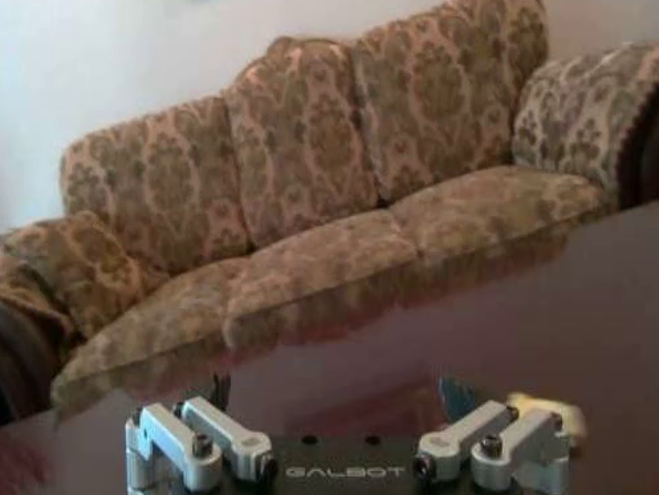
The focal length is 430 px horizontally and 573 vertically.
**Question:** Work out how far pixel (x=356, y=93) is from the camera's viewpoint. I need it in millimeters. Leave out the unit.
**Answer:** 1690

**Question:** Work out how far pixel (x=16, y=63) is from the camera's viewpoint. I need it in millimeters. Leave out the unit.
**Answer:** 1881

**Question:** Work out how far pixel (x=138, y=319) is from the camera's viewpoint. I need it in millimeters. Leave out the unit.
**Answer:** 1269

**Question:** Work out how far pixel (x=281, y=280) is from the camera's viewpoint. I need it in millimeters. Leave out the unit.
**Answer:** 1188

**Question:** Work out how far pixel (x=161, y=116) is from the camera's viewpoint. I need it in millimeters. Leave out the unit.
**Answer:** 1701

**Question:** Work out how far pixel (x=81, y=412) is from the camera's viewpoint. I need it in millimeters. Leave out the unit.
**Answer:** 760

